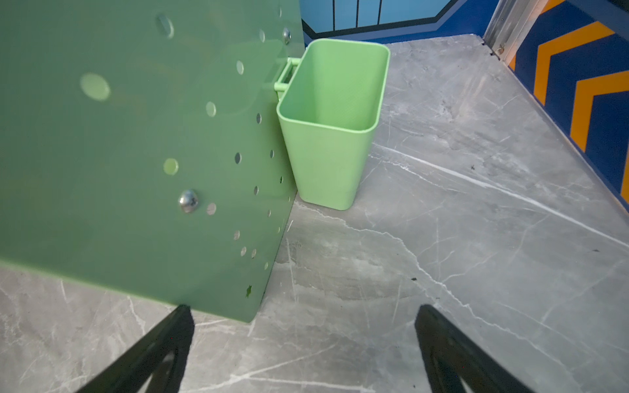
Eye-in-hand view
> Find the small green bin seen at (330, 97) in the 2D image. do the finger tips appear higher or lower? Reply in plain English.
The finger tips are lower in the 2D image.
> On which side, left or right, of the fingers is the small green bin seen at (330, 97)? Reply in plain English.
Looks like right.
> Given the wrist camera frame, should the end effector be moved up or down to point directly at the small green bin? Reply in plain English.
Up.
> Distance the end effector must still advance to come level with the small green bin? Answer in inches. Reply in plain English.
The small green bin is 6.1in ahead.
